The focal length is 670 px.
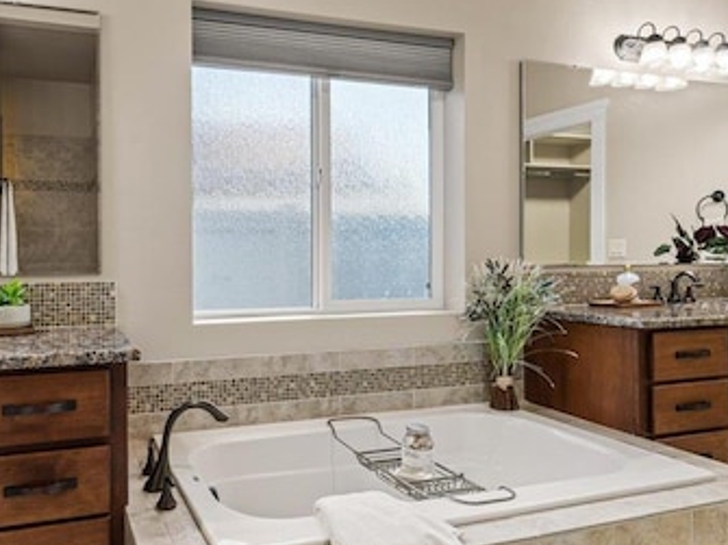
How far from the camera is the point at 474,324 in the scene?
2907mm

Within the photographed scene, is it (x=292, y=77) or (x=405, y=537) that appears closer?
(x=405, y=537)

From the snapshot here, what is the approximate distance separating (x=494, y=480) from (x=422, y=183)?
1247mm

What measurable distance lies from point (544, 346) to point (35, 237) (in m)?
2.07

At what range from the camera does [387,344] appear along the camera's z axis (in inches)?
107

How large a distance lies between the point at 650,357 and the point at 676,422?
0.89 ft

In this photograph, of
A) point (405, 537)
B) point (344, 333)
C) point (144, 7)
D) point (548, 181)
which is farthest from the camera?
point (548, 181)

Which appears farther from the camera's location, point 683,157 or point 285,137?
point 683,157

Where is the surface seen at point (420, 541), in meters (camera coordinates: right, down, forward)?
(0.11, 0.57, 1.46)

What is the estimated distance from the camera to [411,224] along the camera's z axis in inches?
117

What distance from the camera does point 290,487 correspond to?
230cm

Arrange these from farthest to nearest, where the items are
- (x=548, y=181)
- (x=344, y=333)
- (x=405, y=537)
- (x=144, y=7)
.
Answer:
(x=548, y=181) > (x=344, y=333) > (x=144, y=7) > (x=405, y=537)

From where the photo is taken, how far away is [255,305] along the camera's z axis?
2.63 meters

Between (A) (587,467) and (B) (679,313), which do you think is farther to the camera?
(B) (679,313)

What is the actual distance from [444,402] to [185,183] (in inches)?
53.8

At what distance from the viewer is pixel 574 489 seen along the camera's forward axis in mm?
1885

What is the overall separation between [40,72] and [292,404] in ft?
4.83

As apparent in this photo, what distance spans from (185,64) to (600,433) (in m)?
1.96

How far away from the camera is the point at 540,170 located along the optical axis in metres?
3.09

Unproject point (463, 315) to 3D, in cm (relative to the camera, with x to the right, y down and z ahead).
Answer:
(39, 18, 288)

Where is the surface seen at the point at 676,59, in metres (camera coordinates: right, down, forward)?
(1.41, -0.99, 3.45)

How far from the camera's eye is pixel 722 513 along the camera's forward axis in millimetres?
1914

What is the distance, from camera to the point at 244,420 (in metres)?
2.41
